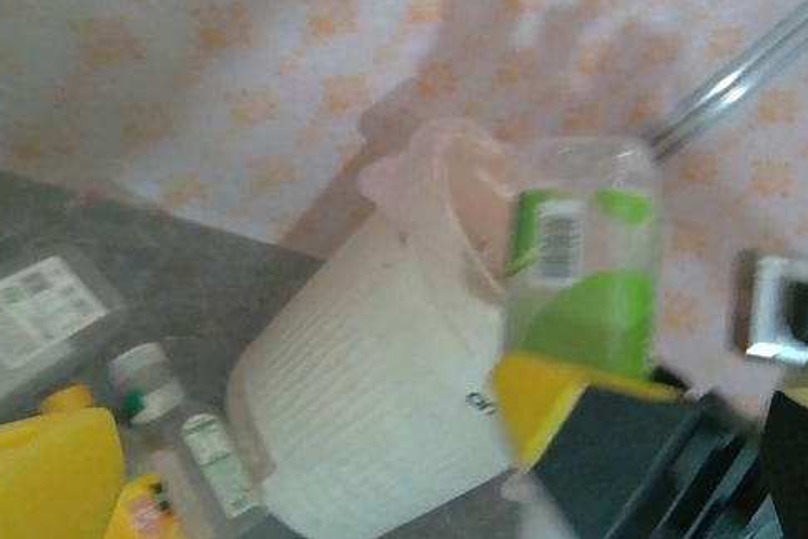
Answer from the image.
[request] What's the grasp width for the bottle located at 211,488?
1: 5 centimetres
2: 11 centimetres
[reply] 1
[request] Give me the longest visible dimension of the bottle located at 211,488.
1: 40 centimetres
2: 16 centimetres
3: 25 centimetres
[reply] 2
[request] distance from camera to the bottle located at 211,488?
1: 46 centimetres
2: 21 centimetres
[reply] 1
